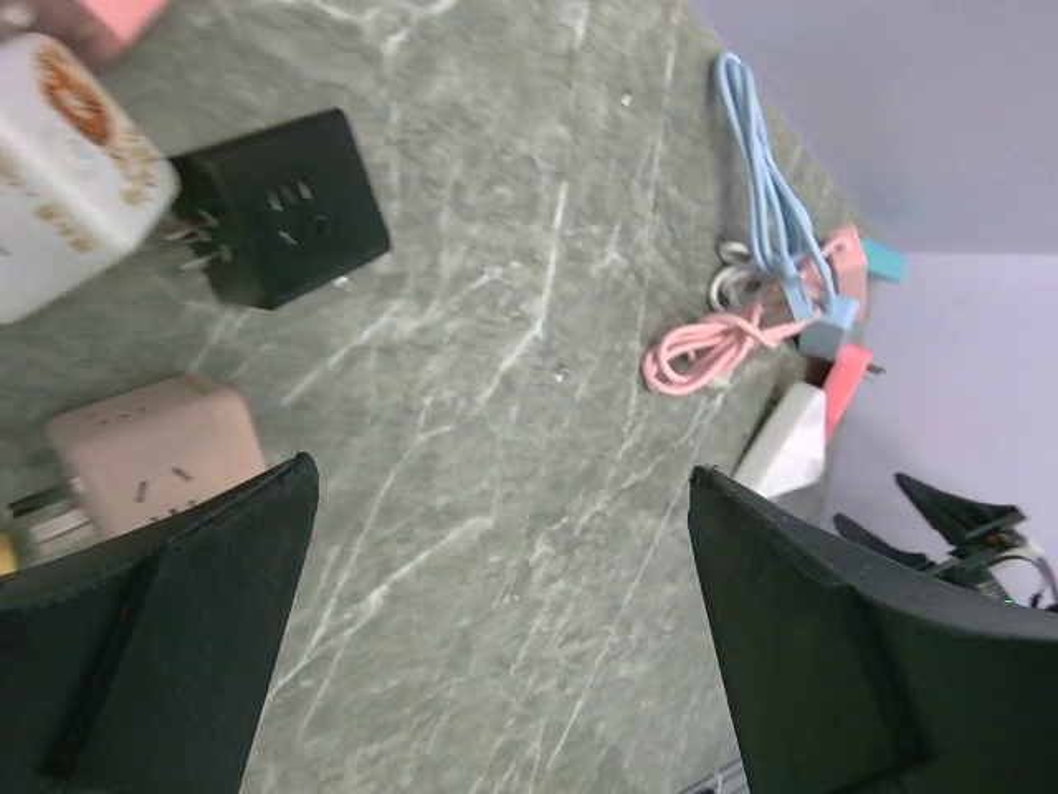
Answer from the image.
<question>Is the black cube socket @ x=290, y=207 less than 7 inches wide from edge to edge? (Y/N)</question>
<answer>Y</answer>
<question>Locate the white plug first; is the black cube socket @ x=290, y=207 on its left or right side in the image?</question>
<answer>Right</answer>
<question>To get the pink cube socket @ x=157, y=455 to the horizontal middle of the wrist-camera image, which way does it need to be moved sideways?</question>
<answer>Right</answer>
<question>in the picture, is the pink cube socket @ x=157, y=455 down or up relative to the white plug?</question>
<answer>Down</answer>
